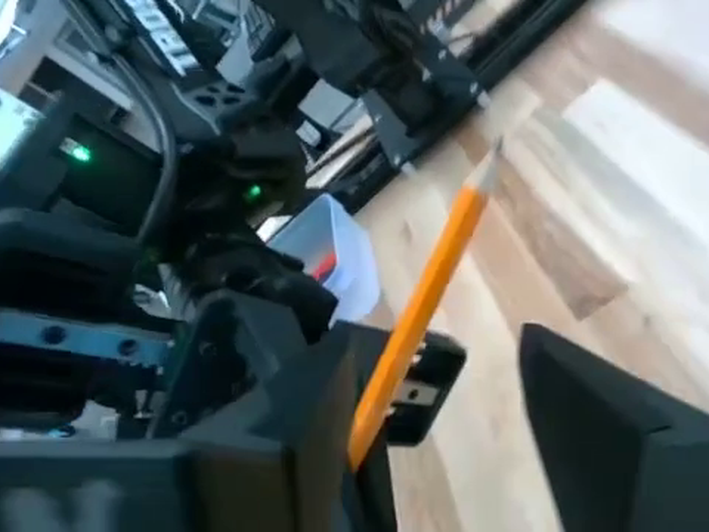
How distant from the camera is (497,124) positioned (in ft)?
1.545

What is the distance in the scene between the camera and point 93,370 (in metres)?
0.162

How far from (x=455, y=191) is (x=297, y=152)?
228 millimetres

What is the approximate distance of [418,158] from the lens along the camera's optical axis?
0.542m

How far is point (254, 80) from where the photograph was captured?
0.831m

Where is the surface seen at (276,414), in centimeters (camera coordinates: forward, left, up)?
(6.7, 1.0, -2.0)

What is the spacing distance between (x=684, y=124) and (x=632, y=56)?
0.098m

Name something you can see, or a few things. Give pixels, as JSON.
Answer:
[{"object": "pencil", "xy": [439, 281]}]

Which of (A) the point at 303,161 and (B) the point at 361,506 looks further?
(A) the point at 303,161

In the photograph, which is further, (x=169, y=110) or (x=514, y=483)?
(x=514, y=483)

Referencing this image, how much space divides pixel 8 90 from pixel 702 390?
184.66 inches

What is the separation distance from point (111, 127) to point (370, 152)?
39.0cm

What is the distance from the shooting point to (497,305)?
0.368 metres

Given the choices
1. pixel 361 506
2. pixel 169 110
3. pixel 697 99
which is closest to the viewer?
pixel 361 506

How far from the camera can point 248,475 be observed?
4.7 centimetres

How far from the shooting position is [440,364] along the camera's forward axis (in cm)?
22.2

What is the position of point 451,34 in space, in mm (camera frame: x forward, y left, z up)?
(592, -122, 289)

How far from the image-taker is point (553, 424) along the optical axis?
0.085 metres
